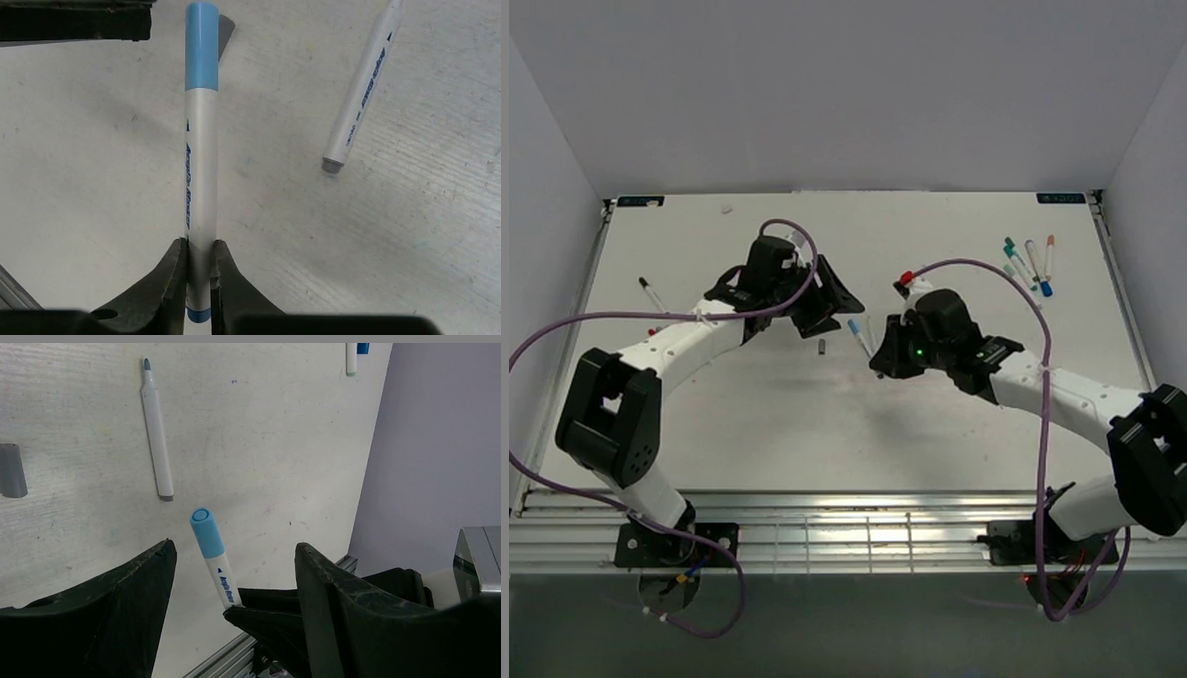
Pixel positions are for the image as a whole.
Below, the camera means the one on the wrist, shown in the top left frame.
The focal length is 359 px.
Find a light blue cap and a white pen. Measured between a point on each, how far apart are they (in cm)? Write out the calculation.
Light blue cap: at (201, 41), depth ≈ 12.8 cm
White pen: at (198, 176), depth ≈ 13.5 cm
Difference across the image ≈ 4.8 cm
Depth difference = 13.5 - 12.8 = 0.7 cm
Total distance = sqrt(difference across the image^2 + depth difference^2) = sqrt(4.8^2 + 0.7^2) = 4.9 cm
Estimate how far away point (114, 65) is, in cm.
29.0
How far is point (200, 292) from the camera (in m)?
0.14
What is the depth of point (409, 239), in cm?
20.1
